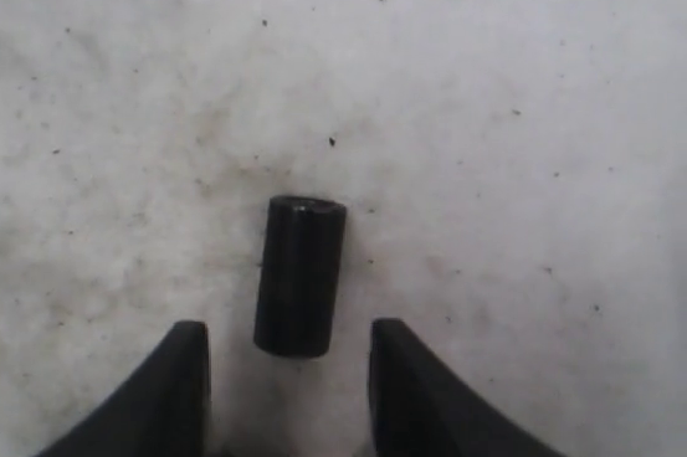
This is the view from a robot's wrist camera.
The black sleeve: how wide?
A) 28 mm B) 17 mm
B
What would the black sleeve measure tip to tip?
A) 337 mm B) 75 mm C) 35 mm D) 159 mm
C
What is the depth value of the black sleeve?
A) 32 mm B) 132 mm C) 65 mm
B
